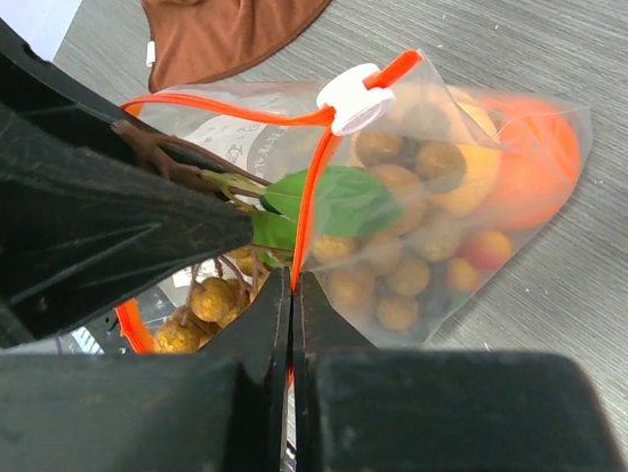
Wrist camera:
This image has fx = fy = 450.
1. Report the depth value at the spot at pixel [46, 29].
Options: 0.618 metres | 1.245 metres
0.618 metres
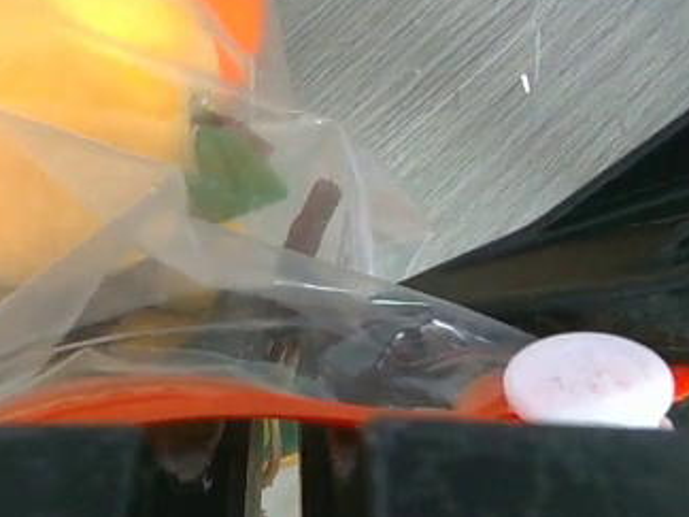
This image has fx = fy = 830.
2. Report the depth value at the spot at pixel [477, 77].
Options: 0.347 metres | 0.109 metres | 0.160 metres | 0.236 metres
0.347 metres
